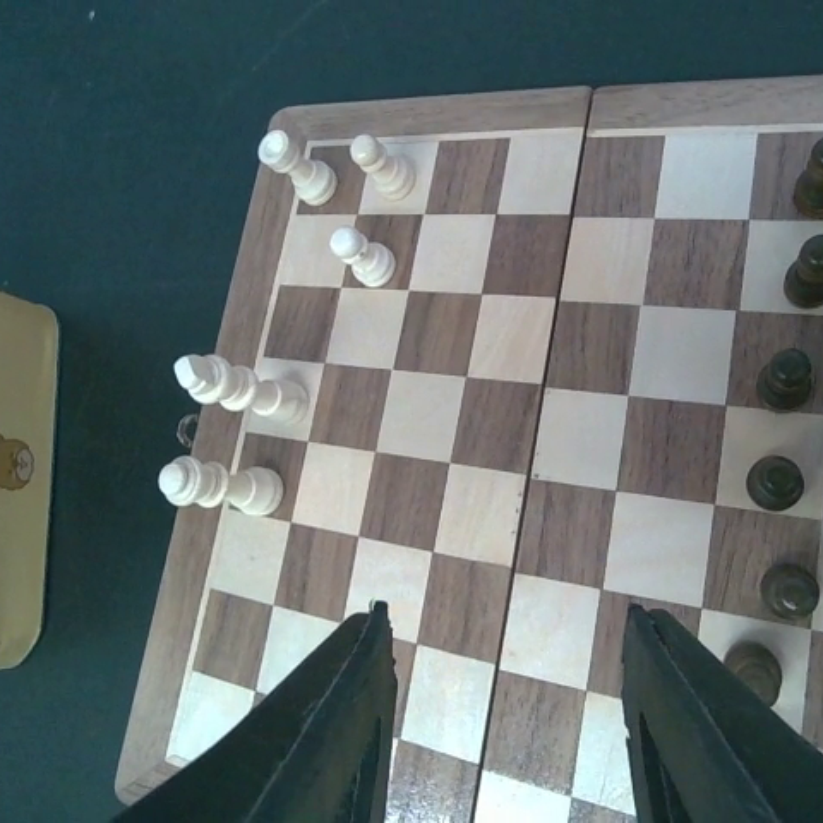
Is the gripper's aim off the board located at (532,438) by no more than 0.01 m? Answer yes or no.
No
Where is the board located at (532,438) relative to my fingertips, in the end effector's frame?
Shift 0.01 m right, 0.03 m down and 0.13 m forward.
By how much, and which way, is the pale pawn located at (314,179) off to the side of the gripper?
0.07 m left, more or less.
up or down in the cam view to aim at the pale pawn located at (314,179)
Up from the camera's view.
